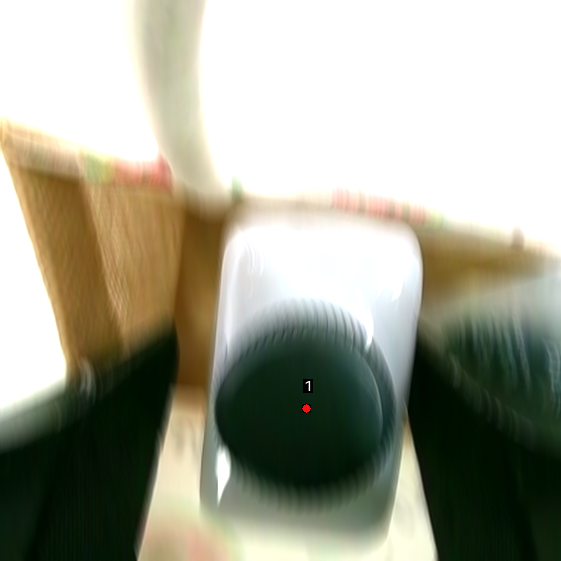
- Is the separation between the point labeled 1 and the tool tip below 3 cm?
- Nope
